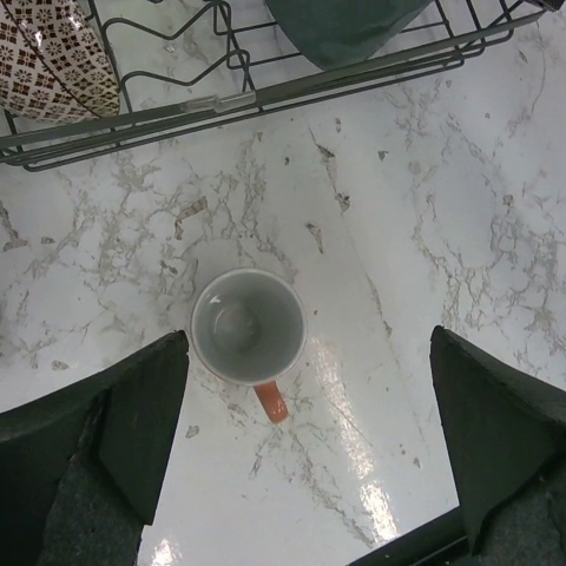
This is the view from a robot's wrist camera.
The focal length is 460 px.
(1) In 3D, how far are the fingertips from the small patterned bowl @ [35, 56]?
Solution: 8.3 in
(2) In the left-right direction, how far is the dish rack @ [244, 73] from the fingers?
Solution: 2.2 in to the left
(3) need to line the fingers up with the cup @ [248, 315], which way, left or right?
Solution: left
